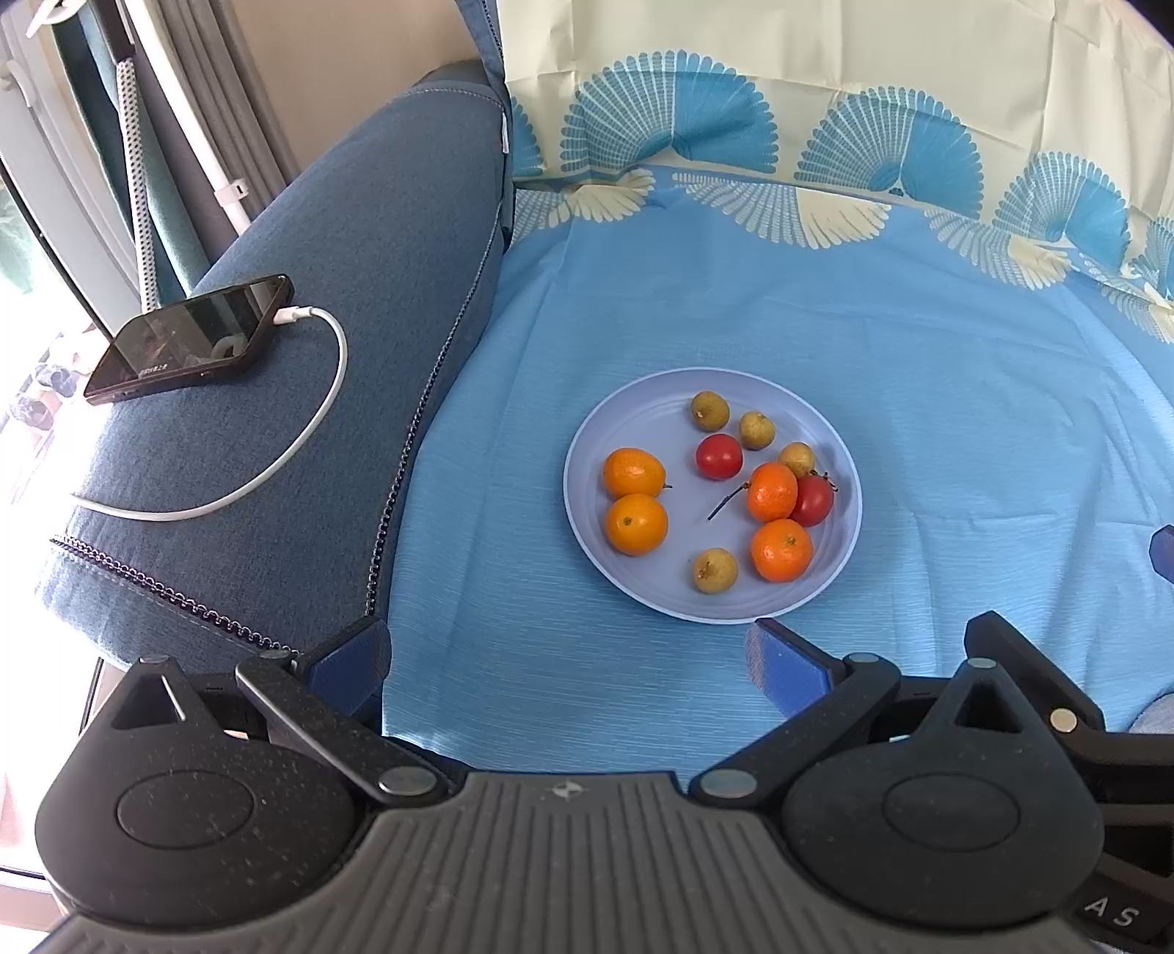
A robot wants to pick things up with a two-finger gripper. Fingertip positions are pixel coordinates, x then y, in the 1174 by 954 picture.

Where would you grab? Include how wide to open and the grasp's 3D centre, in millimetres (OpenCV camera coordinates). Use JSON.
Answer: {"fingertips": [[704, 529], [724, 624]], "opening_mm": 61, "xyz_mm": [84, 49, 313]}

